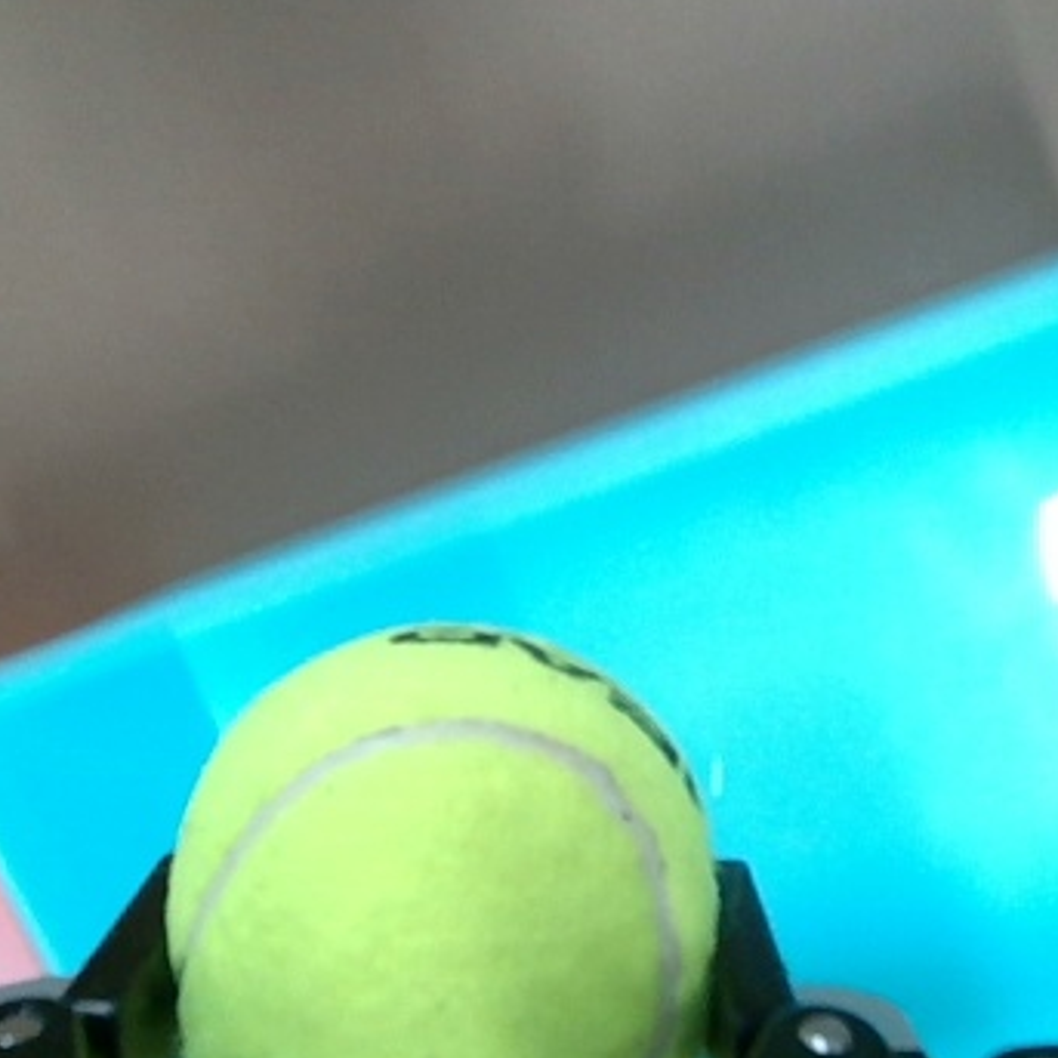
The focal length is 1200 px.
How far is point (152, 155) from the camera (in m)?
0.354
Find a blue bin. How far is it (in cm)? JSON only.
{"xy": [997, 599], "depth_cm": 34.3}
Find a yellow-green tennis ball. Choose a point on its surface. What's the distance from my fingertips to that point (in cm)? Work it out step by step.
Where the fingertips would meet: at (462, 917), depth: about 16.4 cm
Yellow-green tennis ball: at (442, 926), depth: about 12.1 cm
Ahead = object depth - fingertip depth = 12.1 - 16.4 = -4.3 cm
Right of the fingertips: about 0.1 cm
Down from the fingertips: about -1.4 cm
Total distance = sqrt(ahead^2 + right^2 + down^2) = sqrt((-4.3)^2 + 0.1^2 + (-1.4)^2) = 4.5 cm
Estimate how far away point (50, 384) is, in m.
0.378
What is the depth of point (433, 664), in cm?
13.2
